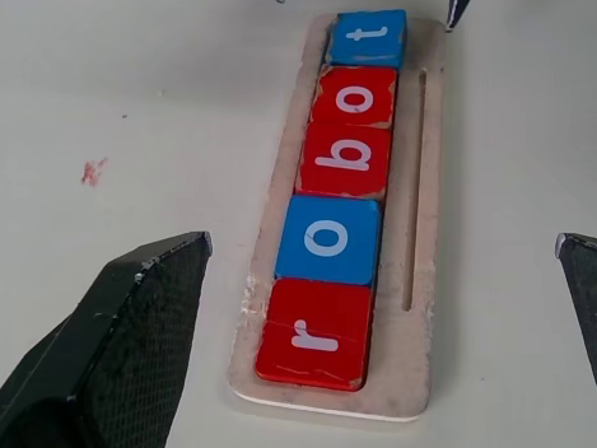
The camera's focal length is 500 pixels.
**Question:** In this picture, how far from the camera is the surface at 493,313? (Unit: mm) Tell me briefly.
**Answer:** Looks like 157 millimetres.

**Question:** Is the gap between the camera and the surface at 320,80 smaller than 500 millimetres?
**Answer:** Yes.

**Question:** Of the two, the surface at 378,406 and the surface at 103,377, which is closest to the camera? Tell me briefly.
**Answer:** I'd say the surface at 103,377.

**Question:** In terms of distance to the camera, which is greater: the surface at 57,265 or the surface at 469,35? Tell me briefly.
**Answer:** The surface at 469,35, by depth.

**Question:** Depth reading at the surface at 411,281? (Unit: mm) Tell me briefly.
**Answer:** Maybe 157 millimetres.

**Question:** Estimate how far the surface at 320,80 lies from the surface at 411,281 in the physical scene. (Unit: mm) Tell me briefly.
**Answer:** 87 millimetres or so.

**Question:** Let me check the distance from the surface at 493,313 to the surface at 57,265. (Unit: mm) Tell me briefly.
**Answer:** approx 144 millimetres

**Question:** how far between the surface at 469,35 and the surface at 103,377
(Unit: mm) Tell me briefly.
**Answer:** Just about 208 millimetres.

